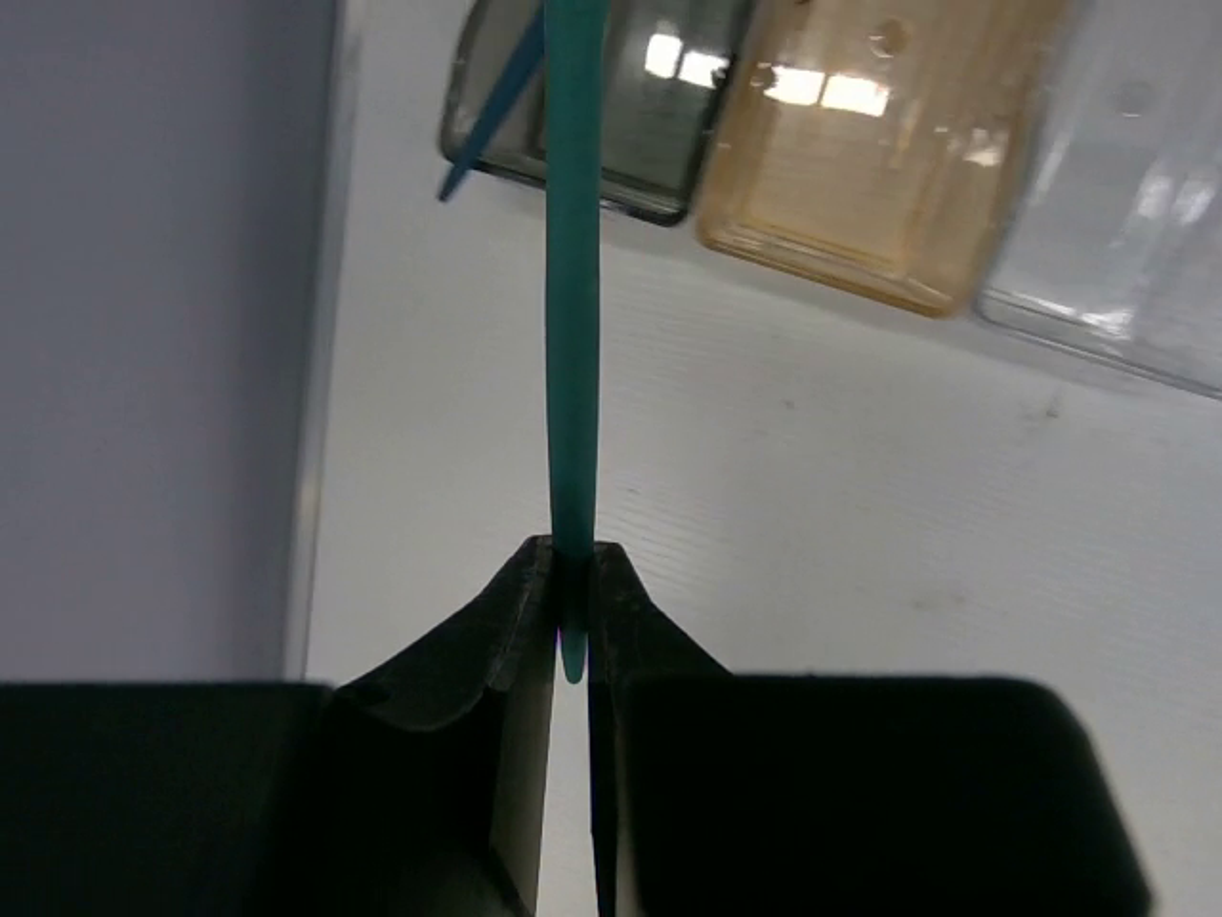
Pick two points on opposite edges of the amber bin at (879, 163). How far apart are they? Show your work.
Actual span: about 9.9 cm
Opposite edges: (740, 76), (1014, 164)
Span in the image = sqrt((1014 - 740)^2 + (164 - 76)^2) = 288 px
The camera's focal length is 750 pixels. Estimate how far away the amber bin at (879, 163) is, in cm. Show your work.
Distance from the camera = focal length * actual span / span in the image = 750 * 9.9 / 288 = 25.8 cm
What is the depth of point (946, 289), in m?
0.270
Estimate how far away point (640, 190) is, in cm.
28.0
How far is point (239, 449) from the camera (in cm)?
33.8
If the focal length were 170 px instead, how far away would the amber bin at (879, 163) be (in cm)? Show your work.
Distance from the camera = focal length * actual span / span in the image = 170 * 9.9 / 288 = 5.8 cm
